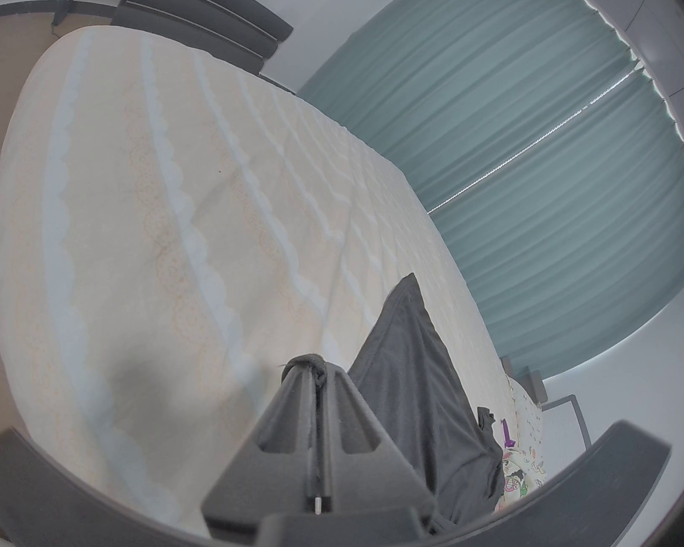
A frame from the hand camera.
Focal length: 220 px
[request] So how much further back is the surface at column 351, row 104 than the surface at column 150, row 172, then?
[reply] 1.440 m
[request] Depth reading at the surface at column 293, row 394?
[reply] 0.075 m
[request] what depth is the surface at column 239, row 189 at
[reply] 0.164 m
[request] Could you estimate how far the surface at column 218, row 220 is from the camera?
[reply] 0.136 m
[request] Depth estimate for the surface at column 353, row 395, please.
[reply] 0.074 m
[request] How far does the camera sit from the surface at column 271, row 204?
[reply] 0.190 m
